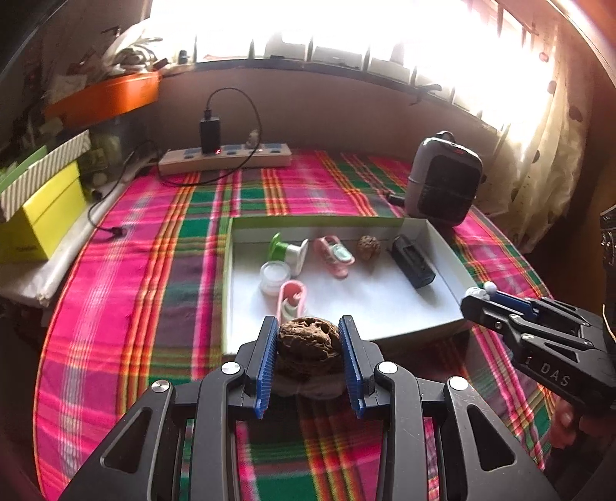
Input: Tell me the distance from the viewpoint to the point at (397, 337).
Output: about 15.6 centimetres
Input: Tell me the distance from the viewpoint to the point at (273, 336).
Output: about 10.6 centimetres
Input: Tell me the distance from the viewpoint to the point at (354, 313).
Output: about 20.6 centimetres
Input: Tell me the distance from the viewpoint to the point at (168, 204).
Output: about 29.5 centimetres
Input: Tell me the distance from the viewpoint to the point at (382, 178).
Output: about 45.5 centimetres
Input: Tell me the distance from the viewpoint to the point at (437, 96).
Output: about 47.3 centimetres
